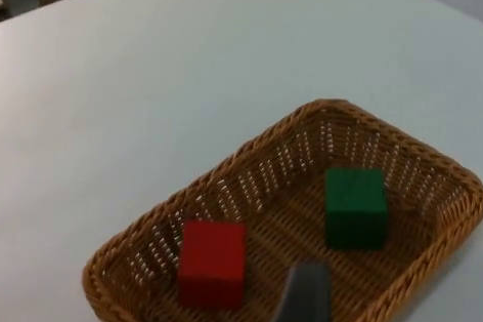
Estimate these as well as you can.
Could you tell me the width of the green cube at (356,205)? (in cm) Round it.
5 centimeters
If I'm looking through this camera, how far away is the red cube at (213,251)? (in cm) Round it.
47 centimeters
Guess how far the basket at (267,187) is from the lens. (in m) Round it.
0.57 meters
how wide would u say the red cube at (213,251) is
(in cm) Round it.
5 centimeters
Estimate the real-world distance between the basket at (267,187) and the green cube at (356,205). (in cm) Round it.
10 centimeters
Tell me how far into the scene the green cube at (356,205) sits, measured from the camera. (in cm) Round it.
50 centimeters
